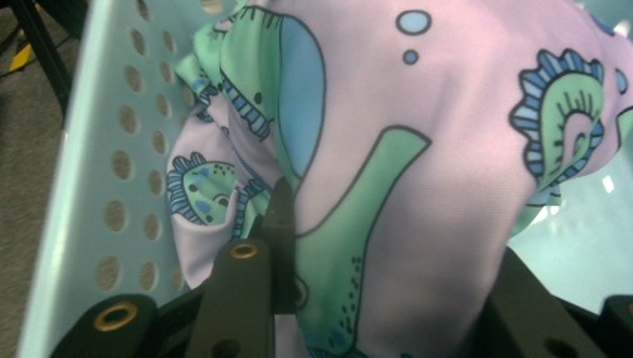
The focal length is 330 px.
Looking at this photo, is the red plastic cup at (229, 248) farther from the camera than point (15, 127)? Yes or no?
no red plastic cup visible
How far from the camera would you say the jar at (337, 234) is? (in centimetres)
jar not visible
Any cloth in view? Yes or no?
yes
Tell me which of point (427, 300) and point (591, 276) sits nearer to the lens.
point (427, 300)
